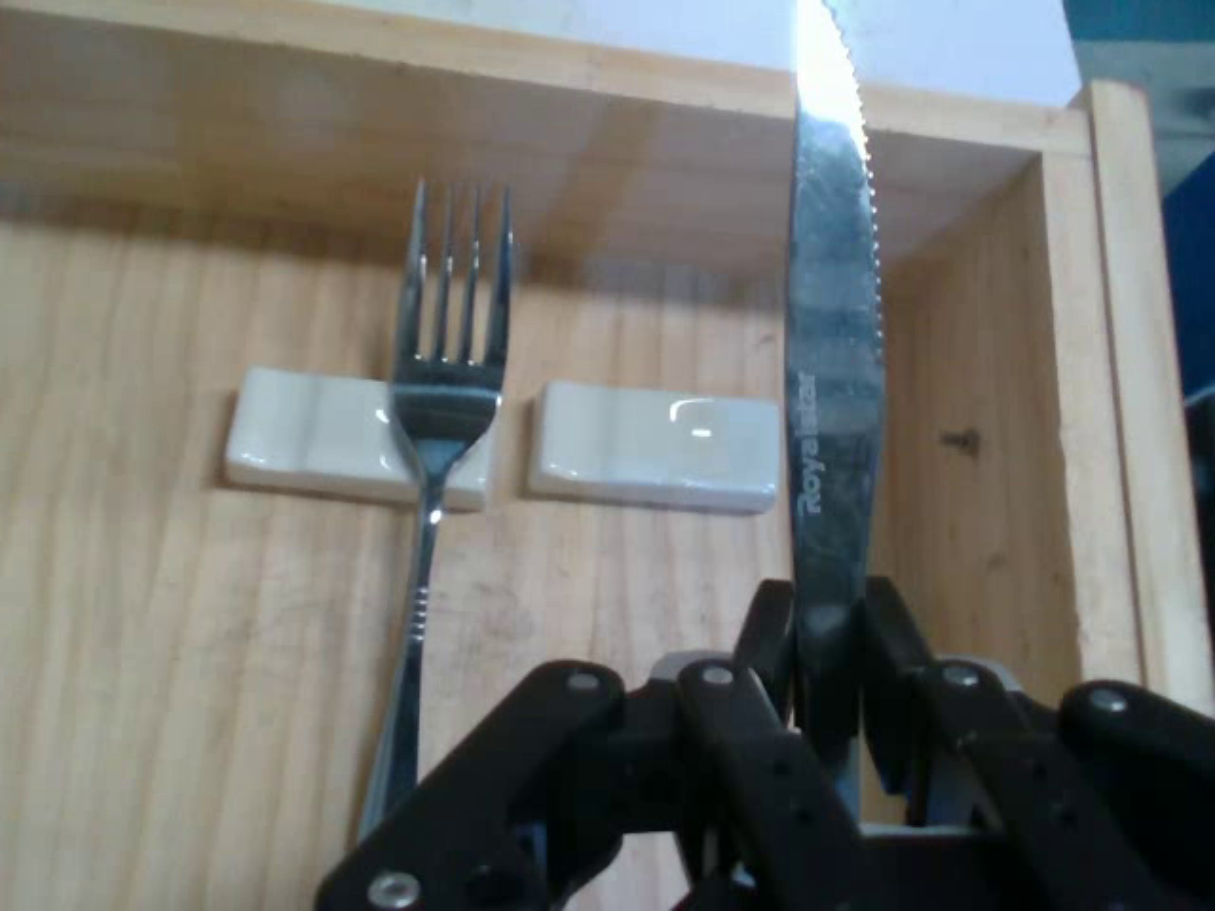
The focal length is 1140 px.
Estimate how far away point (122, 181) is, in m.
0.36
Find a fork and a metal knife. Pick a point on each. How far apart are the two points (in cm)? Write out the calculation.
Fork: pixel (445, 397), depth ~ 33.0 cm
Metal knife: pixel (832, 308), depth ~ 17.2 cm
Gap across the image ~ 8.1 cm
Depth gap = 33.0 - 17.2 = 15.8 cm
Distance = sqrt(gap across the image**2 + depth gap**2) = sqrt(8.1**2 + 15.8**2) = 17.8 cm
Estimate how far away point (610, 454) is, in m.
0.34
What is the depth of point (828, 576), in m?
0.17
